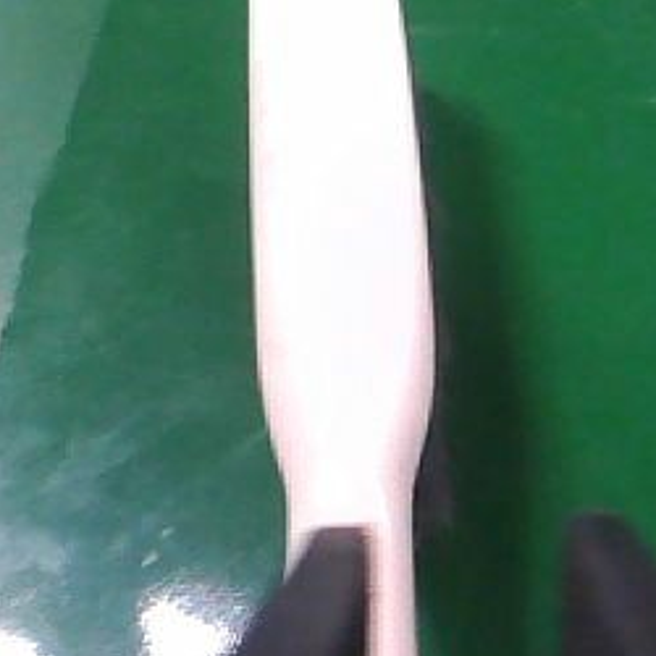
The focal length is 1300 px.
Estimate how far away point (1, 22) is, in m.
0.404
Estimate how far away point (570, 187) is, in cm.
35.6
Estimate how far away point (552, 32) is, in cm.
38.7
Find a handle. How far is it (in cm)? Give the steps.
Pixel: (342, 292)
Edges: (277, 457), (418, 452)
Apparent size = √((418 - 277)² + (457 - 452)²) = 141 px
Real size ≈ 2.9 cm
Depth = focal length × real size / apparent size = 1300 × 2.9 / 141 = 26.7 cm
